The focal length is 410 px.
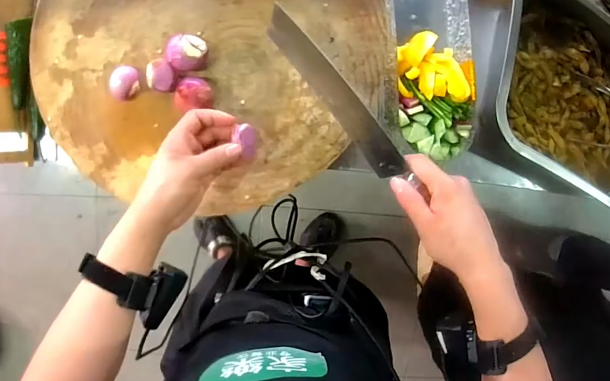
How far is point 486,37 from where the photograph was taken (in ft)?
1.877

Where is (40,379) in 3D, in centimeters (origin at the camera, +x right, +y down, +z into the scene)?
(-22.4, 16.3, 27.2)

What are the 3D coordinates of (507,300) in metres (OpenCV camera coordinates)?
(0.194, 0.093, 0.339)

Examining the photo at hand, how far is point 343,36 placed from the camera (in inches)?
18.63

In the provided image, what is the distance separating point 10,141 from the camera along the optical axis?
19.95 inches

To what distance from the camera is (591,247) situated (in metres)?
1.480

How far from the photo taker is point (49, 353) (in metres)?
0.287

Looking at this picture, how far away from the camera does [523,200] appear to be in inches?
58.31

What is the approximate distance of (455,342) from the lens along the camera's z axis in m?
0.386

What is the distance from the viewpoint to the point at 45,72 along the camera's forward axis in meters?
0.456

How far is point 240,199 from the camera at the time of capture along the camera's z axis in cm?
48.8

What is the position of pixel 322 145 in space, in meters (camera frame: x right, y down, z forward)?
(0.021, -0.054, 0.486)
